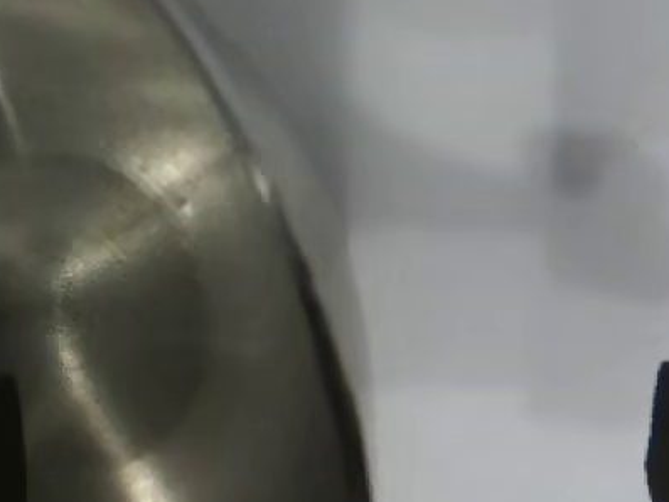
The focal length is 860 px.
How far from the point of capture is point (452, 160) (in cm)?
16.3

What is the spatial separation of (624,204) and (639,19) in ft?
0.108

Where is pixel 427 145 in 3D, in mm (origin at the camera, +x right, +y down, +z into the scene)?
(18, -20, 164)

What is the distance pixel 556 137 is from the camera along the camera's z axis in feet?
0.519

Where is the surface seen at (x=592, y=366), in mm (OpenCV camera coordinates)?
(47, 21, 159)

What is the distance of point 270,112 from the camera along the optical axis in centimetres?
17.1

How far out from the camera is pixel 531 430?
0.534ft

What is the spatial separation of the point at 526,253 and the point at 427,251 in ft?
0.061

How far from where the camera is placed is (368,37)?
0.166 meters

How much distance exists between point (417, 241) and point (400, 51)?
0.037 metres

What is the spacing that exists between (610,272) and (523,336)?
0.064 ft

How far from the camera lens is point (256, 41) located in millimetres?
172

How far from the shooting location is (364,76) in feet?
0.547

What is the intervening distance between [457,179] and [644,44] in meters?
0.040

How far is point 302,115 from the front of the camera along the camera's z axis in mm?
170

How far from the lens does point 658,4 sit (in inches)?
6.00

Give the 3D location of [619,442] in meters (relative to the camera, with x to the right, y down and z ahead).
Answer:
(0.051, 0.034, 0.159)
